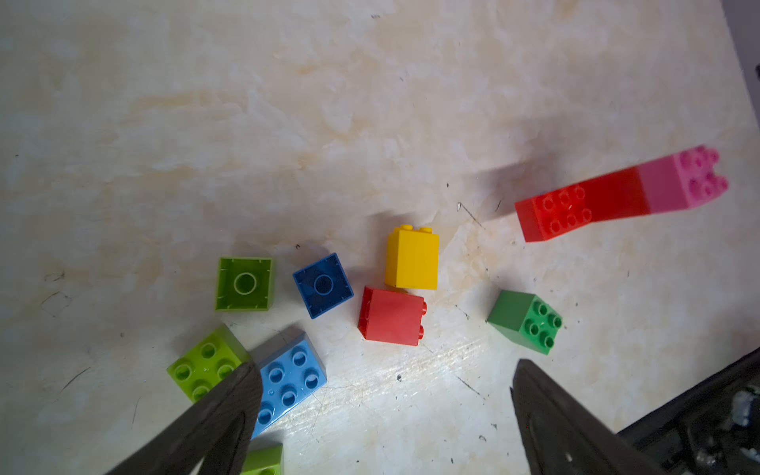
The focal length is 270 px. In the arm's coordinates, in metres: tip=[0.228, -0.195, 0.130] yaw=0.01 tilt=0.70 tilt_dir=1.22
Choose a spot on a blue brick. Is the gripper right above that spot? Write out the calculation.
Blue brick: at (325, 291)
Going straight down, the gripper lands at: (340, 325)
Gap right in the picture: about -0.014 m
Gap up in the picture: about 0.026 m
Picture right, in the arm's axes = (cos(yaw), sin(yaw)) = (cos(0.01), sin(0.01)) = (1.000, 0.010)
Picture up, in the arm's axes = (-sin(yaw), cos(yaw)) = (-0.010, 1.000)
Move = gap right * picture right + gap up * picture up = -0.014 * (1.000, 0.010) + 0.026 * (-0.010, 1.000) = (-0.014, 0.026) m
Target = tip + move = (0.228, -0.195) + (-0.014, 0.026) = (0.214, -0.169) m
Length of the move = sqrt((-0.014)^2 + 0.026^2) = 0.030 m
Lined up (within 0.02 m)? 0.030 >= 0.02, so no
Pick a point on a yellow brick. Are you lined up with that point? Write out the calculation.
Yellow brick: at (413, 246)
Going straight down, the gripper lands at: (340, 325)
Gap right in the picture: about 0.047 m
Gap up in the picture: about 0.056 m
Picture right, in the arm's axes = (cos(yaw), sin(yaw)) = (cos(0.01), sin(0.01)) = (1.000, 0.010)
Picture up, in the arm's axes = (-sin(yaw), cos(yaw)) = (-0.010, 1.000)
Move = gap right * picture right + gap up * picture up = 0.047 * (1.000, 0.010) + 0.056 * (-0.010, 1.000) = (0.046, 0.056) m
Target = tip + move = (0.228, -0.195) + (0.046, 0.056) = (0.274, -0.139) m
Length of the move = sqrt(0.046^2 + 0.056^2) = 0.072 m
Lined up (within 0.02 m)? 0.072 >= 0.02, so no
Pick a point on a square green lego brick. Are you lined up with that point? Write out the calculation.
Square green lego brick: at (244, 287)
Going straight down, the gripper lands at: (340, 325)
Gap right in the picture: about -0.066 m
Gap up in the picture: about 0.029 m
Picture right, in the arm's axes = (cos(yaw), sin(yaw)) = (cos(0.01), sin(0.01)) = (1.000, 0.010)
Picture up, in the arm's axes = (-sin(yaw), cos(yaw)) = (-0.010, 1.000)
Move = gap right * picture right + gap up * picture up = -0.066 * (1.000, 0.010) + 0.029 * (-0.010, 1.000) = (-0.066, 0.028) m
Target = tip + move = (0.228, -0.195) + (-0.066, 0.028) = (0.162, -0.167) m
Length of the move = sqrt((-0.066)^2 + 0.028^2) = 0.072 m
Lined up (within 0.02 m)? 0.072 >= 0.02, so no
